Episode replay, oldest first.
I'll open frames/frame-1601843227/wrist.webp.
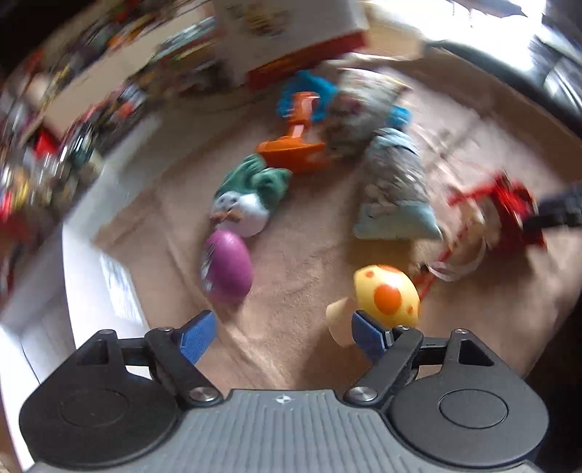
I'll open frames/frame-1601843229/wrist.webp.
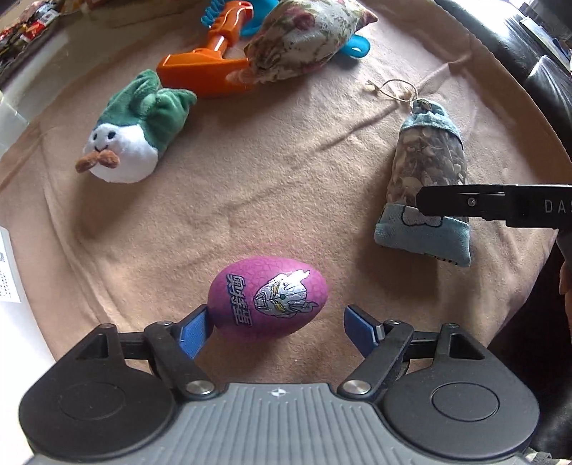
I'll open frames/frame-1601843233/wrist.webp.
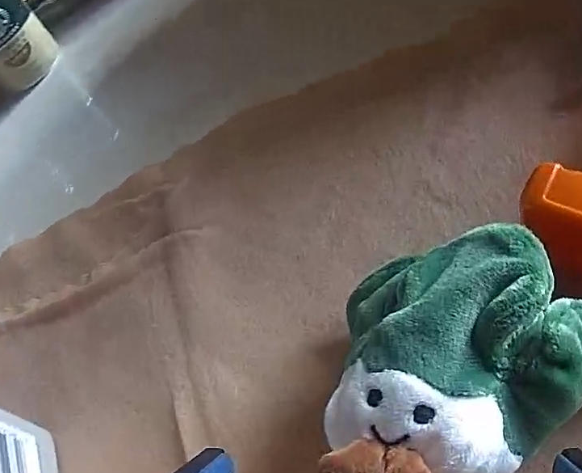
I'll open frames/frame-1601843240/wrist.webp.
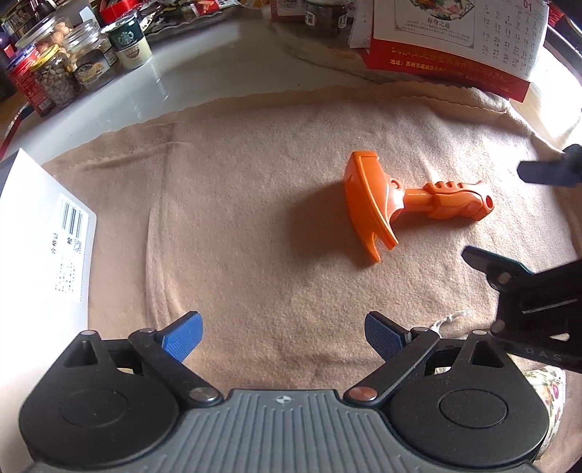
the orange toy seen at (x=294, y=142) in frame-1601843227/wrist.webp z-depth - 285 mm.
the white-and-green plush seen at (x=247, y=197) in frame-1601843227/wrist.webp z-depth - 244 mm.
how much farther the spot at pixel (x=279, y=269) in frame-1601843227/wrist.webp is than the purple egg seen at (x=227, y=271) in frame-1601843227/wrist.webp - 36 mm.
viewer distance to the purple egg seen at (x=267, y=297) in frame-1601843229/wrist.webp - 118 mm.
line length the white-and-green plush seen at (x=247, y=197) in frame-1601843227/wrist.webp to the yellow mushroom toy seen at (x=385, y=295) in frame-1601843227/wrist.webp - 147 mm.
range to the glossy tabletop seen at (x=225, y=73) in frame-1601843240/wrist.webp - 274 mm.
